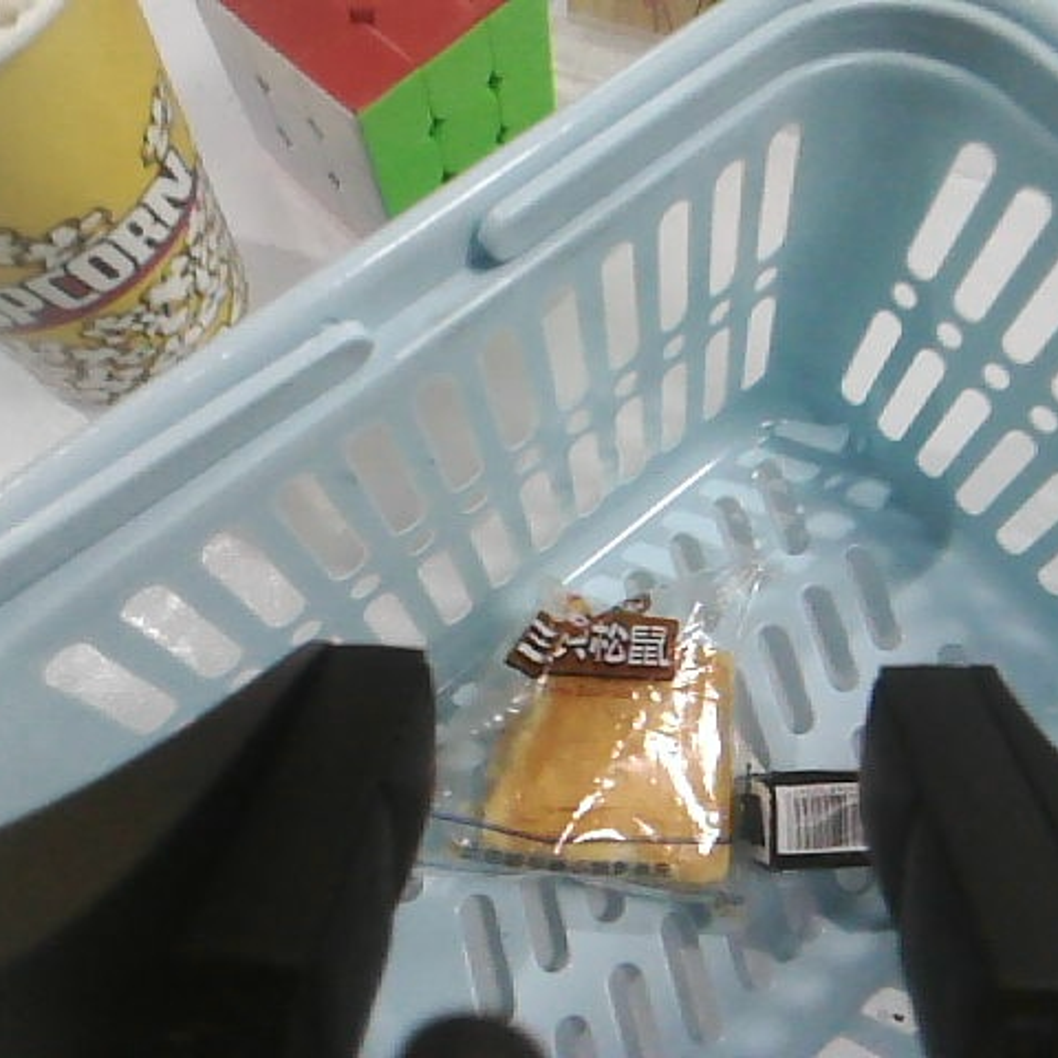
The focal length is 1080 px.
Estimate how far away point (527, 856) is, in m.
0.318
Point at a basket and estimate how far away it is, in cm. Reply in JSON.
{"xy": [880, 298], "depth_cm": 34.4}
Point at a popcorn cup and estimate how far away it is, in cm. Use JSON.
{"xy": [98, 254], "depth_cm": 32.9}
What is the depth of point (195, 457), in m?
0.219
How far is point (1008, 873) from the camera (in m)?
0.082
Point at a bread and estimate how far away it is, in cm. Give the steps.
Location: (611, 770)
Opposite edges: (494, 758), (729, 766)
Apparent size = sqrt((729 - 494)^2 + (766 - 758)^2) = 235 px
Physical size: about 7.0 cm
Distance from the camera = focal length * physical size / apparent size = 1080 * 7.0 / 235 = 32.2 cm
